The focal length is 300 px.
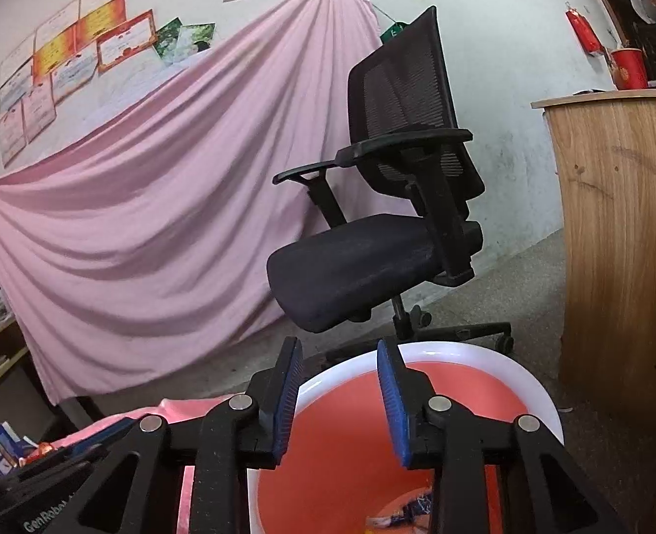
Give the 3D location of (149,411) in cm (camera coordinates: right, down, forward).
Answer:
(-24.8, 19.8, 32.9)

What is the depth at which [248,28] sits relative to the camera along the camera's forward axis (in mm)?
836

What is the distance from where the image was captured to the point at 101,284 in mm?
888

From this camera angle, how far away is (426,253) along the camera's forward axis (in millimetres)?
500

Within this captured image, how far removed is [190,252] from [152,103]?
56.3 cm

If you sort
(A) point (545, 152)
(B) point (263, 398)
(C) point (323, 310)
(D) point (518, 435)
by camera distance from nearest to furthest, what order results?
(D) point (518, 435), (B) point (263, 398), (C) point (323, 310), (A) point (545, 152)

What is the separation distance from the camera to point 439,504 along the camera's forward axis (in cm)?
4.4

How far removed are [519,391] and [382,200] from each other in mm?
898

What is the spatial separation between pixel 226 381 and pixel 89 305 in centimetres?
65.3

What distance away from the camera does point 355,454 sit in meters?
0.313

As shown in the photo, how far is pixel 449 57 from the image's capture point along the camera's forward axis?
1037 mm

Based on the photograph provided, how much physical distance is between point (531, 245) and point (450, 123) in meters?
1.238

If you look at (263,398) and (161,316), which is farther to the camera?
(161,316)

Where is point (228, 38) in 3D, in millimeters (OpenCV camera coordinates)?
(-377, -849, 839)

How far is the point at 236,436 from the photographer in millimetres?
65

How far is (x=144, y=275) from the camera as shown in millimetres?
938

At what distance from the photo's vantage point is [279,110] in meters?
0.936

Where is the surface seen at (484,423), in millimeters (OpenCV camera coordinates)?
(44, 45, 69)

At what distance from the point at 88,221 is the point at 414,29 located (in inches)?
47.28

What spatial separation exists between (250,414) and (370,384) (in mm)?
274

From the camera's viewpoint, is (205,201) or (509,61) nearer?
(205,201)

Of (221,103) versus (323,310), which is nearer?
(323,310)

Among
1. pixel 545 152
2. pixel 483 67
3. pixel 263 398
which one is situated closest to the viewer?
pixel 263 398
